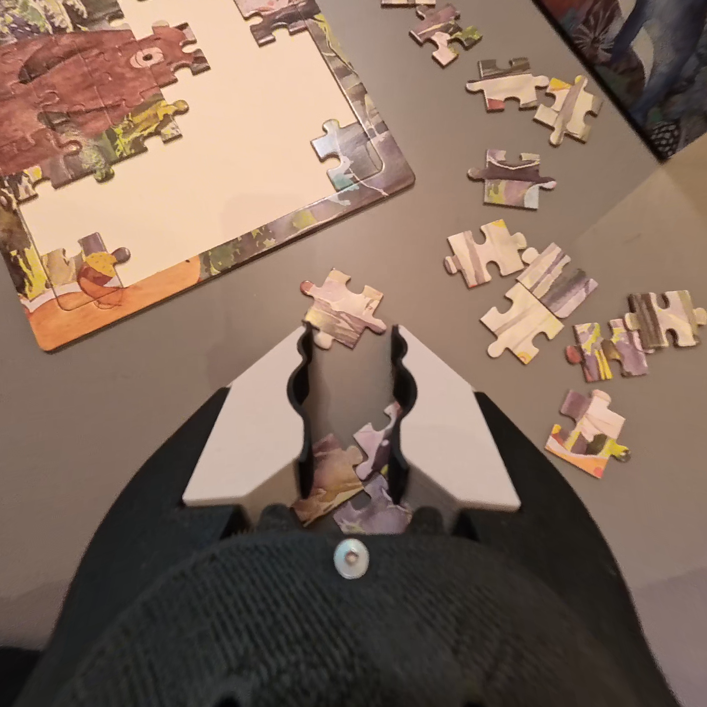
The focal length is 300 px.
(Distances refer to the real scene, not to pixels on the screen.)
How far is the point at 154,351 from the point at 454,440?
15.0cm

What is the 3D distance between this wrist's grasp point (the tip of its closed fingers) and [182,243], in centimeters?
10.2

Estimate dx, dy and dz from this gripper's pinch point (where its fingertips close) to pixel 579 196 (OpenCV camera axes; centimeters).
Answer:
(13.1, -7.7, 1.9)

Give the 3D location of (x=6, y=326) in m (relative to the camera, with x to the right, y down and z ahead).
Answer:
(-0.176, -0.014, 0.150)

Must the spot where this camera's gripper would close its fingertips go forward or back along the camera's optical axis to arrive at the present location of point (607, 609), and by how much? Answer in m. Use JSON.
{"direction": "back", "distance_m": 0.105}

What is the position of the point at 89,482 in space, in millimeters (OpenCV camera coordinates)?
(-126, 62, 142)

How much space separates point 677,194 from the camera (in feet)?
0.568

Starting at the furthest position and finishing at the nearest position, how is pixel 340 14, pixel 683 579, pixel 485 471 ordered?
pixel 340 14
pixel 683 579
pixel 485 471

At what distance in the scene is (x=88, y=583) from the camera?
5.0cm

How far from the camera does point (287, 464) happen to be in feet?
0.227

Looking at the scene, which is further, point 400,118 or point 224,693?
point 400,118

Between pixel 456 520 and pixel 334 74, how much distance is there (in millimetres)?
233

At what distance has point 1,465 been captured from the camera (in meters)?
0.142

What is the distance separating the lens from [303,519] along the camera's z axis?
14.4 centimetres

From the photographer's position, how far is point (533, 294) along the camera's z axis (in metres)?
0.163

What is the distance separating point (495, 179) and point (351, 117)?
9.1 cm

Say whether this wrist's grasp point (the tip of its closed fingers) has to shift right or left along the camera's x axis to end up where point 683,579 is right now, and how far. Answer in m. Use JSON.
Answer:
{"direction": "right", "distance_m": 0.162}

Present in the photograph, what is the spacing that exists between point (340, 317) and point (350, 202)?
6.6 cm

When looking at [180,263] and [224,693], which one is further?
[180,263]

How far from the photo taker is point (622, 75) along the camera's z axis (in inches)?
6.76

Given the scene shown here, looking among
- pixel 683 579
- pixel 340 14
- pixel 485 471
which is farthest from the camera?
pixel 340 14

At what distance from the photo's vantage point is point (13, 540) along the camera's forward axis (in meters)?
0.138

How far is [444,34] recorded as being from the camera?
181 millimetres

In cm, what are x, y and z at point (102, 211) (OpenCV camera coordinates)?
(-13.5, -7.6, 16.0)

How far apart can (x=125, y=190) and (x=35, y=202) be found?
0.154 feet

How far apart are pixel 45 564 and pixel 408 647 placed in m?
0.187

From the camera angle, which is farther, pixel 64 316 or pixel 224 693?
pixel 64 316
